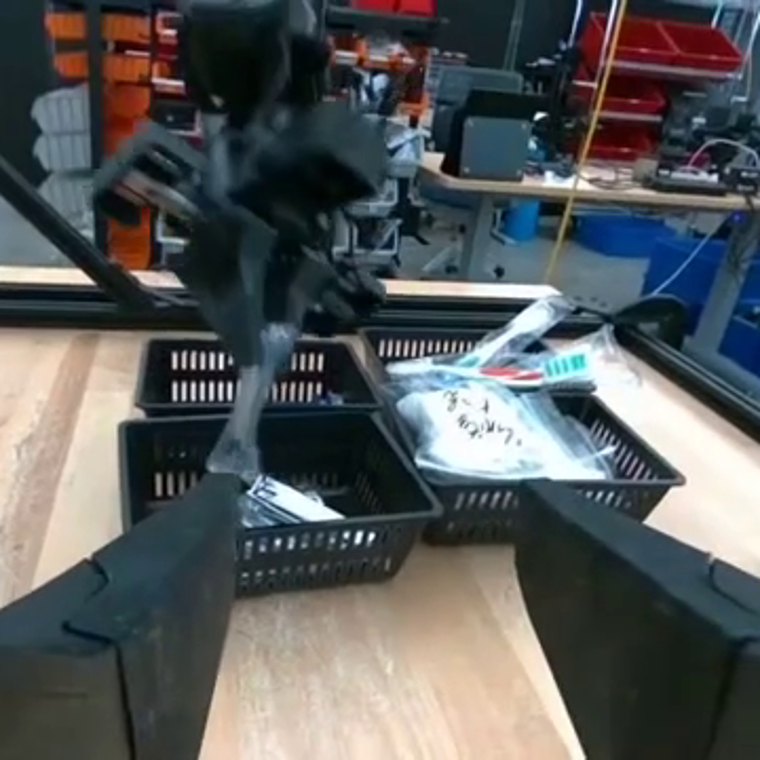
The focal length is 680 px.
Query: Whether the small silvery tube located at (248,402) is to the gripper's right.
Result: No
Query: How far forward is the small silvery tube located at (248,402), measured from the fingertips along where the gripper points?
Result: Around 22.3 centimetres forward.
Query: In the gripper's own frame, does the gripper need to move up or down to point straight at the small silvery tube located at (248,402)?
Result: Go down.
